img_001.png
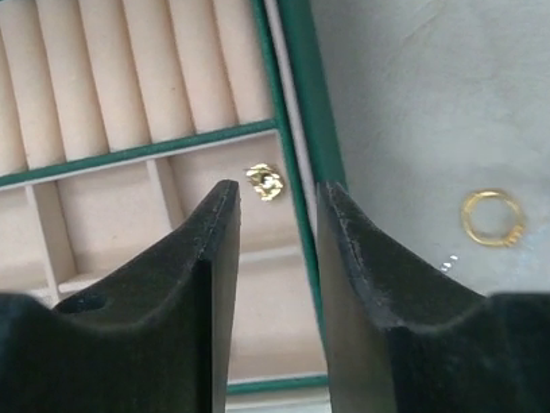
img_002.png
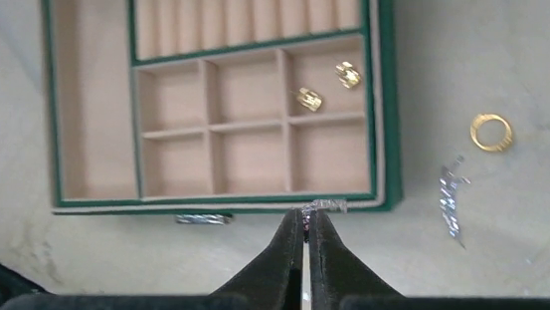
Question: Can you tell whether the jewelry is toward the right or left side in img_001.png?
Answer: right

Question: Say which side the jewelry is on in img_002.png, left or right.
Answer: right

